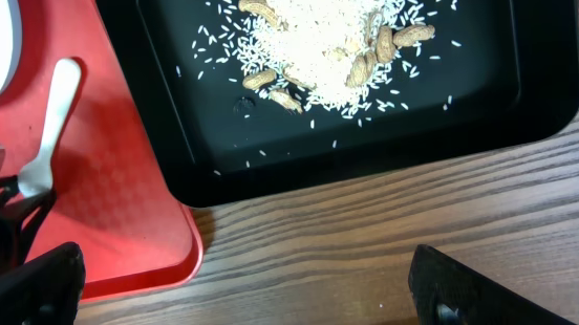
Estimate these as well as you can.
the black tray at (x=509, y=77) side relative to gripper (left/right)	right
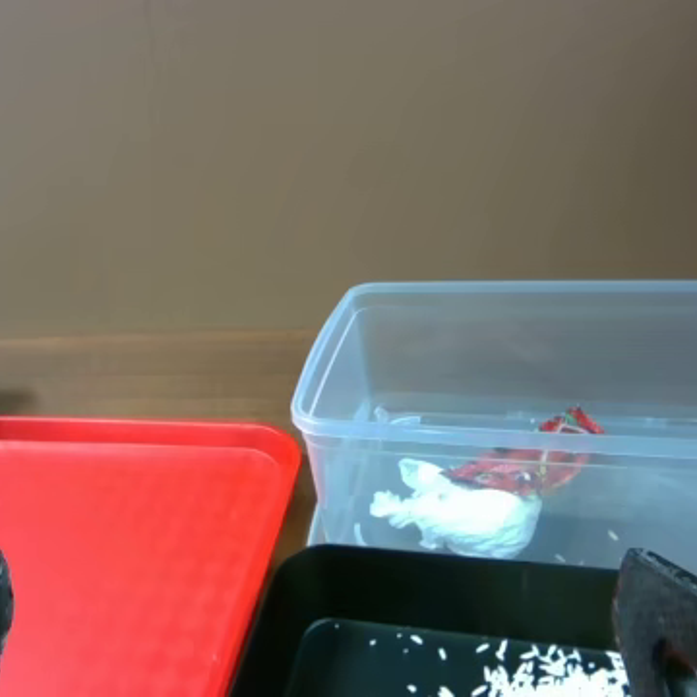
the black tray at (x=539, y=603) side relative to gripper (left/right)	right
